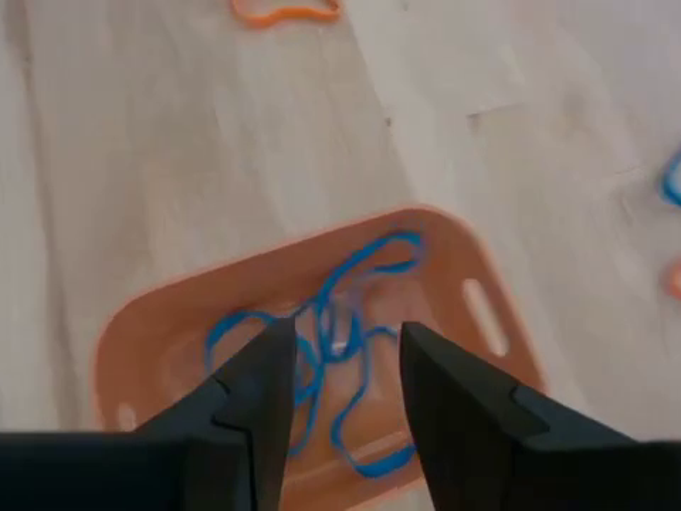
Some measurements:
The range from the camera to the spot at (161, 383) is 0.21m.
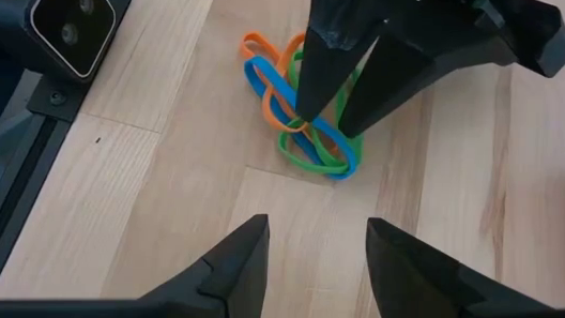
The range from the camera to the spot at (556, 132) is 0.20m.
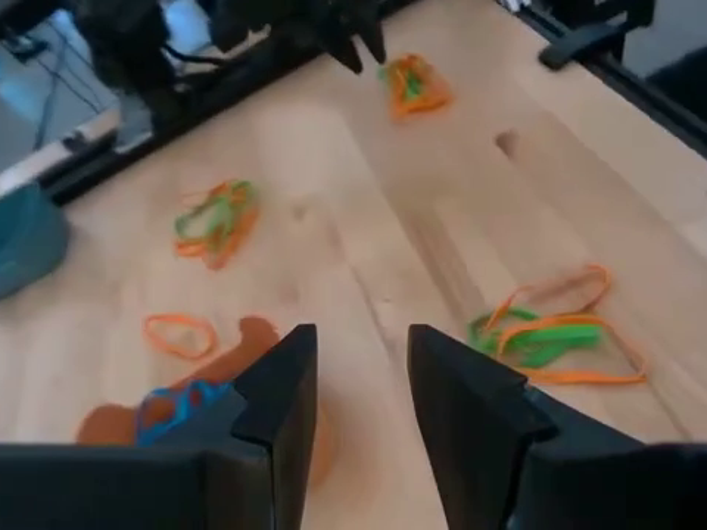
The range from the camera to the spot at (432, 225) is 0.36m.
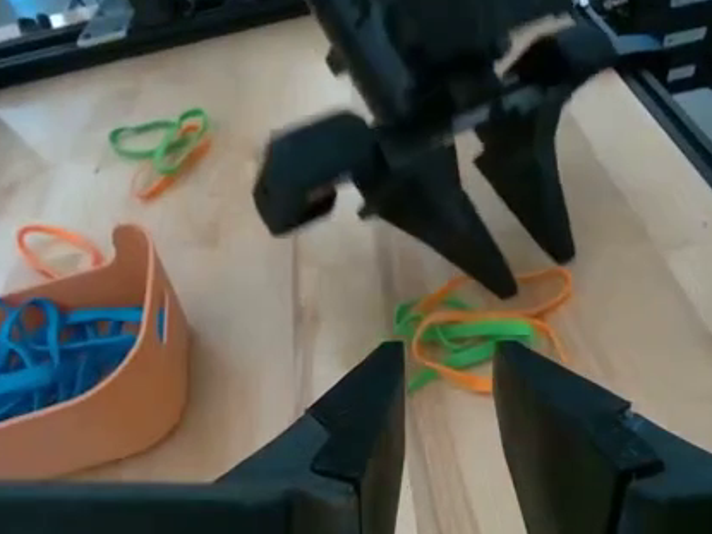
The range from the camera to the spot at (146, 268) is 0.29m.
